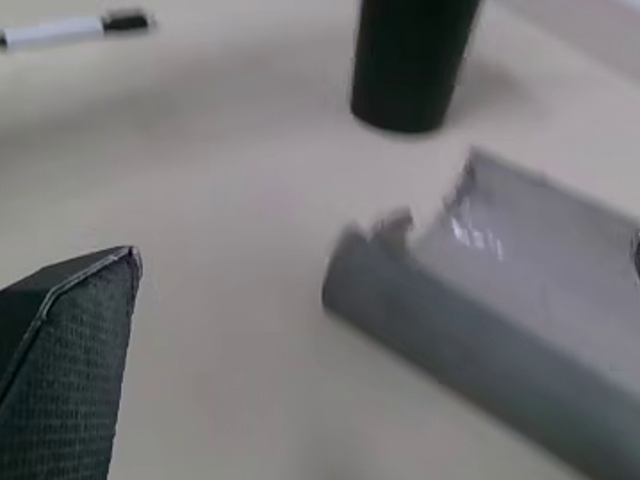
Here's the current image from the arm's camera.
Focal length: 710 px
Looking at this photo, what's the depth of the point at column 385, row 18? 36.7 cm
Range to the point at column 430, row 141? 40.7 cm
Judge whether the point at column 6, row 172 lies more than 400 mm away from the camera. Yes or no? no
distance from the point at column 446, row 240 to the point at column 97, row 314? 25.6 cm
